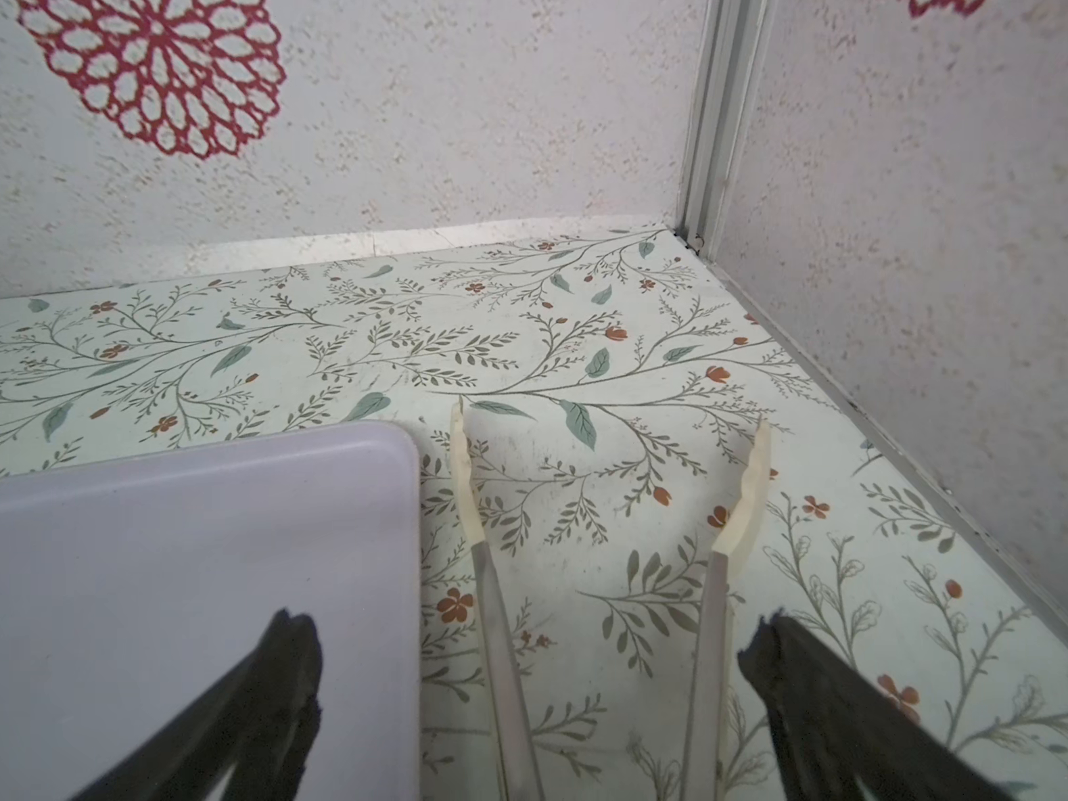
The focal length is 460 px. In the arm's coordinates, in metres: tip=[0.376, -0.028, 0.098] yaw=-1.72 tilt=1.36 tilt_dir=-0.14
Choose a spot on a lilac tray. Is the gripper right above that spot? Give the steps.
Lilac tray: at (92, 585)
Going straight down, the gripper lands at: (552, 770)
Gap right in the image: about -0.195 m
Gap up in the image: about 0.061 m
Image right, in the arm's axes = (cos(yaw), sin(yaw)) = (cos(-1.72), sin(-1.72)) = (-0.149, -0.989)
Image up, in the arm's axes = (-sin(yaw), cos(yaw)) = (0.989, -0.149)
Move = gap right * image right + gap up * image up = -0.195 * (-0.149, -0.989) + 0.061 * (0.989, -0.149) = (0.089, 0.184) m
Target = tip + move = (0.376, -0.028) + (0.089, 0.184) = (0.465, 0.156) m
Distance to move = sqrt(0.089^2 + 0.184^2) = 0.204 m
Lined up (within 0.02 m)? 0.204 >= 0.02, so no
